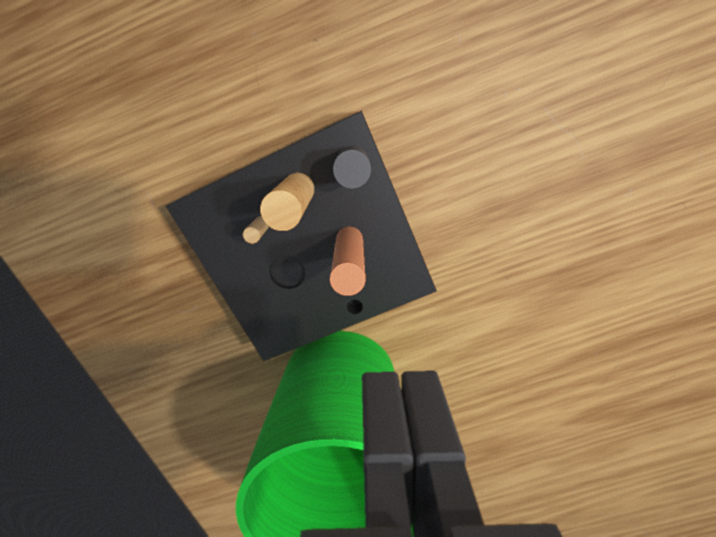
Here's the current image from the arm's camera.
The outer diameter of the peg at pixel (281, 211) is 0.6 inches.
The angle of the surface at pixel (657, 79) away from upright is 90°.
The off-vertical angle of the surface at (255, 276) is 90°.
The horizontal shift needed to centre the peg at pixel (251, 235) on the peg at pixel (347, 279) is 1.7 inches.
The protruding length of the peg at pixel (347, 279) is 2.0 inches.
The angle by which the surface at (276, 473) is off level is 87°.
